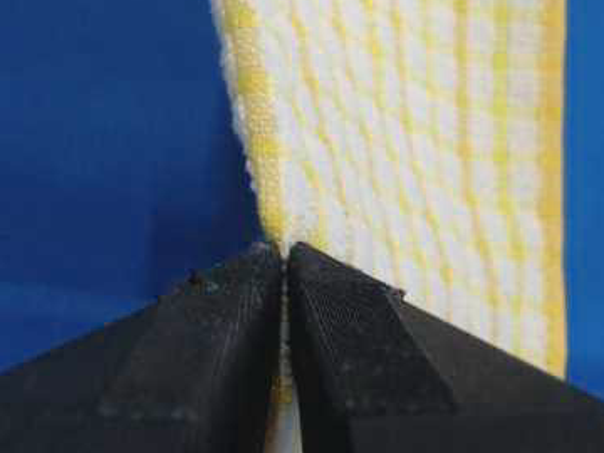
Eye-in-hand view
Prompt: Could you estimate how much farther the surface at (178, 156) is from the camera than the surface at (440, 369)?
Response: 17.1 centimetres farther.

Prompt: Could you estimate how much farther the surface at (24, 316) is from the camera than the surface at (507, 378)?
Response: 15.7 centimetres farther.

Prompt: Checking: how far is the surface at (487, 12) from my camera right now?
Response: Somewhere near 27.7 centimetres.

Prompt: How far away from the viewer does the surface at (36, 52) sit?
Response: 27.9 centimetres or so.

Prompt: From where this photo was taken, how far away is the surface at (133, 255)?
Response: 26.7 centimetres from the camera.

